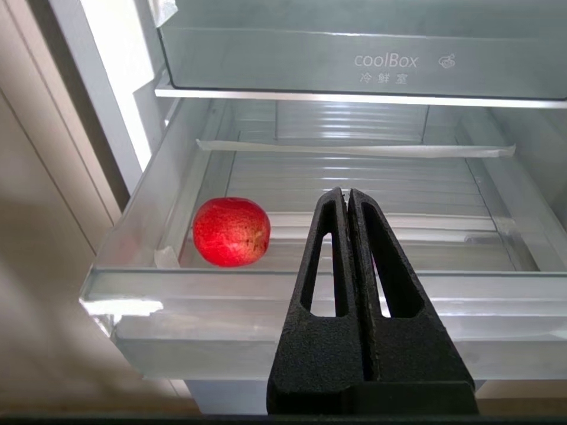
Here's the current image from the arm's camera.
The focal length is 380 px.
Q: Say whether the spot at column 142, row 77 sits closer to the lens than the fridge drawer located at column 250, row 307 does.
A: nope
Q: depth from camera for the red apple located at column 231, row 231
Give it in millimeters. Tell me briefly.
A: Approximately 435 millimeters.
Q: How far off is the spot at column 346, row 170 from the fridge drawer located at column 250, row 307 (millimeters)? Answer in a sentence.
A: It comes to 313 millimeters.
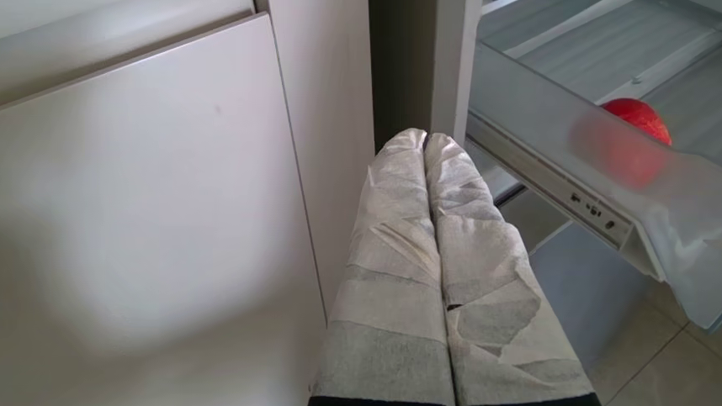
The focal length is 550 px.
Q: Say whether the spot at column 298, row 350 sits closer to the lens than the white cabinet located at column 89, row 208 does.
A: nope
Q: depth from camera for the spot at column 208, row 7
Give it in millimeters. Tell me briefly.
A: Approximately 284 millimeters.
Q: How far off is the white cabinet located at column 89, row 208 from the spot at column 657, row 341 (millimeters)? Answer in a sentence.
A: It comes to 1318 millimeters.
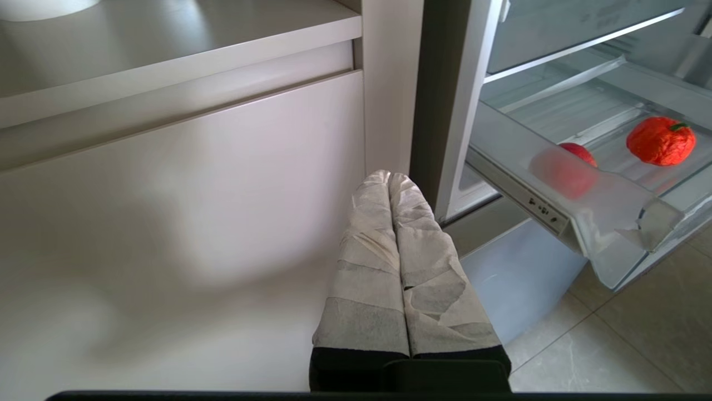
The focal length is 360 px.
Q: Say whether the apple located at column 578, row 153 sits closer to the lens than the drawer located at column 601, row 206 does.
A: nope
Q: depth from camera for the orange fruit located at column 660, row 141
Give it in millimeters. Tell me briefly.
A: Approximately 526 millimeters.
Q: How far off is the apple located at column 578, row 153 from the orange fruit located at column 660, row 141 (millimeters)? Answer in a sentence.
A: It comes to 156 millimeters.
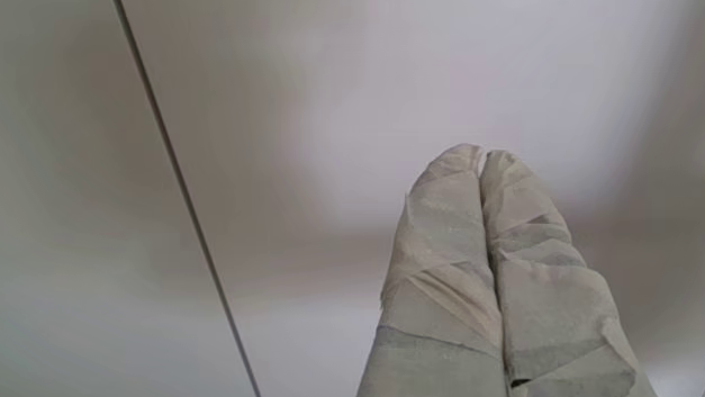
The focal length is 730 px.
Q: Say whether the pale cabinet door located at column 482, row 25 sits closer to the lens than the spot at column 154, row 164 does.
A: yep
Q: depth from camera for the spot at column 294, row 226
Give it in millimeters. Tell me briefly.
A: Approximately 557 millimeters.
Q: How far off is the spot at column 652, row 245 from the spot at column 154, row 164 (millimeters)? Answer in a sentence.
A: It comes to 389 millimeters.
